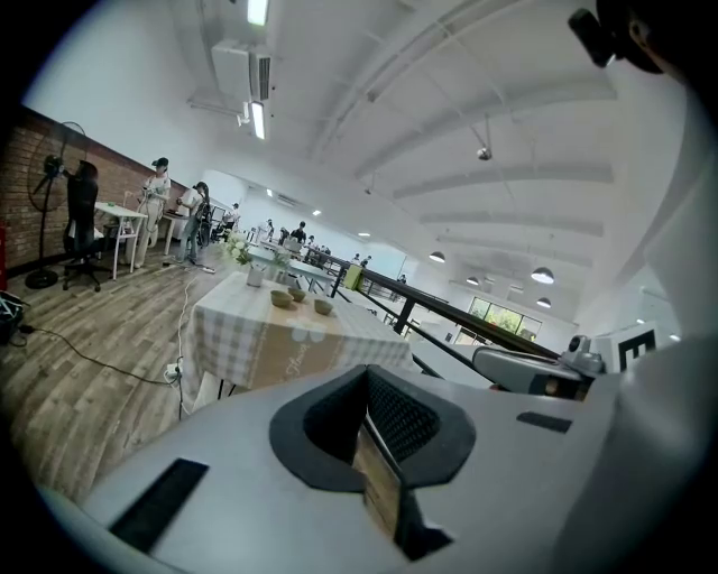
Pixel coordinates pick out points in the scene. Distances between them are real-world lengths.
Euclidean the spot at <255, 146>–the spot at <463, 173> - 498 cm
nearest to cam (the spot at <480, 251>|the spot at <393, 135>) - the spot at <393, 135>
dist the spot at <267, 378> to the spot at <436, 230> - 618 cm
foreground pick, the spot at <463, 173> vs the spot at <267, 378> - the spot at <267, 378>
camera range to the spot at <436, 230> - 548 cm
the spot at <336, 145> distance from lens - 316 cm
